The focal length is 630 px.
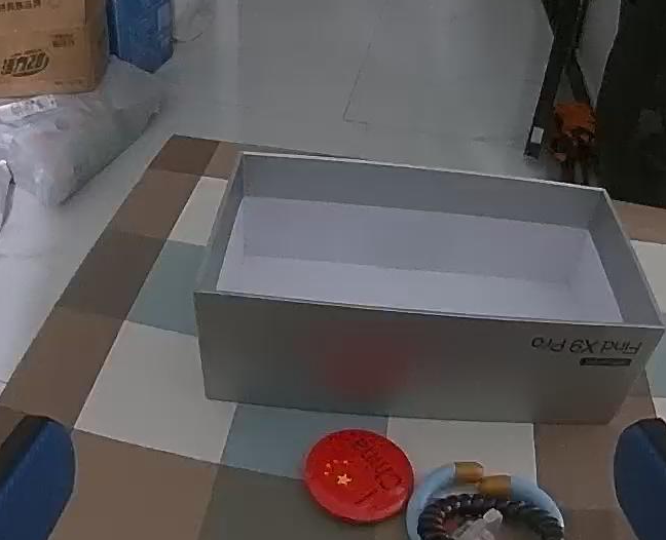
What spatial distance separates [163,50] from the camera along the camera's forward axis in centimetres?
139.3

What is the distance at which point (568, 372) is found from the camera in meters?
0.235

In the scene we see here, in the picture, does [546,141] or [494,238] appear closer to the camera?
[494,238]

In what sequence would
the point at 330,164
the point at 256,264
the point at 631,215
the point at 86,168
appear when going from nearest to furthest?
the point at 330,164, the point at 256,264, the point at 631,215, the point at 86,168

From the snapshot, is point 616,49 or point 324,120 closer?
point 616,49

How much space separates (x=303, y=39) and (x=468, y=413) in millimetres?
1494

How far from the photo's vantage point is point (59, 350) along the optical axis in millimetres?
268

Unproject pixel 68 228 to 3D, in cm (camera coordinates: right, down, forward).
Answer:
(-43.2, -6.5, 97.0)

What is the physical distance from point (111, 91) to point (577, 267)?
1002 millimetres

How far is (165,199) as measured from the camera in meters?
0.356

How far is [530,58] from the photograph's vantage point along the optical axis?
5.334ft

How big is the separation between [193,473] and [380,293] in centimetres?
12.8

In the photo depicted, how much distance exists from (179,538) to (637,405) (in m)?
0.208

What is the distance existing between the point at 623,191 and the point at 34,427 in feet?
2.094

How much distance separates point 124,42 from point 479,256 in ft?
3.724

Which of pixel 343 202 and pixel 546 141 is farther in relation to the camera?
pixel 546 141

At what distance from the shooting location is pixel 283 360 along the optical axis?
9.39 inches

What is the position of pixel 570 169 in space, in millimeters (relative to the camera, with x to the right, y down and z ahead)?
(450, -188, 1131)

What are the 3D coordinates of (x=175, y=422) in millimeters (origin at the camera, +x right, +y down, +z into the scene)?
(-64, 62, 248)

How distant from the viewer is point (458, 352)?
0.754 ft

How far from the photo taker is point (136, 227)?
336mm

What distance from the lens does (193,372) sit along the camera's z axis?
26.7 centimetres

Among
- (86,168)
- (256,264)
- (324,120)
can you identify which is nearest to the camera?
(256,264)
